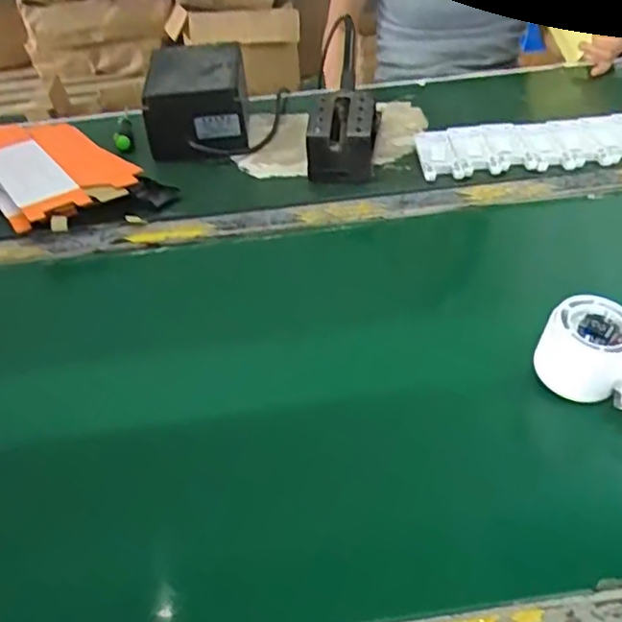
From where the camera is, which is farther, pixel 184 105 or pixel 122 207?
pixel 184 105

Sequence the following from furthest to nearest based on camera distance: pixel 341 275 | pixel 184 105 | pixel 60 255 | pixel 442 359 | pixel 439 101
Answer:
1. pixel 442 359
2. pixel 341 275
3. pixel 439 101
4. pixel 184 105
5. pixel 60 255

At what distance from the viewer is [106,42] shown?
8.649 ft

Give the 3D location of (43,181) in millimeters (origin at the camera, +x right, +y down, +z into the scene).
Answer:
(-291, -141, 713)

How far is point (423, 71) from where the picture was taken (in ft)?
3.814

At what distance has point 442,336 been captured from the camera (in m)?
1.295

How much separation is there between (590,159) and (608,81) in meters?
0.300

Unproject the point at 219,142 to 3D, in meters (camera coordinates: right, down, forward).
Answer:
(-0.106, -0.195, 0.758)

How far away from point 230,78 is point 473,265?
0.760m

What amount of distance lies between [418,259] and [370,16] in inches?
17.27

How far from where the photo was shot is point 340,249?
3.400ft

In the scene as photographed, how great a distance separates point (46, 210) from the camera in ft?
2.113

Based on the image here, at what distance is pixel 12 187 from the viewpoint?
69.5 cm

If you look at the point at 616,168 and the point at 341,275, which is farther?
the point at 341,275

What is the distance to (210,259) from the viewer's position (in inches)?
27.96

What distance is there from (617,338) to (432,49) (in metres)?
0.854

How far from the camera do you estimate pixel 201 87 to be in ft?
2.391

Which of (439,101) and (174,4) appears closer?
(439,101)

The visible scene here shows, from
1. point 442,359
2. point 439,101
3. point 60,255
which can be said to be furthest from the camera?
point 442,359

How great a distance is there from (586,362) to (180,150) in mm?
512

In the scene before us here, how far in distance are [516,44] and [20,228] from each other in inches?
35.52

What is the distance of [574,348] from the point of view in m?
0.440

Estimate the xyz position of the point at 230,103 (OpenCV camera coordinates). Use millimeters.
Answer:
(-90, -233, 734)
